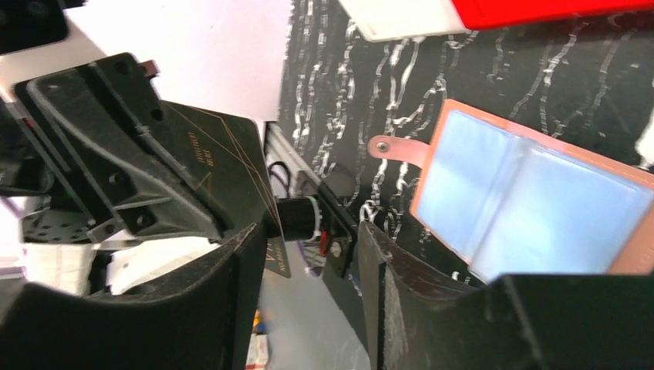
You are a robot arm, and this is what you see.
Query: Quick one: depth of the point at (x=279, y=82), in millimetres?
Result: 685 millimetres.
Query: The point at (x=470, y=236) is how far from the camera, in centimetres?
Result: 23.8 centimetres.
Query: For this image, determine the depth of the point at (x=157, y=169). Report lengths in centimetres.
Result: 17.1 centimetres.
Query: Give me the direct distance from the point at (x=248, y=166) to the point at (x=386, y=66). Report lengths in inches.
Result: 9.3 inches.
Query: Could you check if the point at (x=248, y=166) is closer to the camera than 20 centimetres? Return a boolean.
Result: True
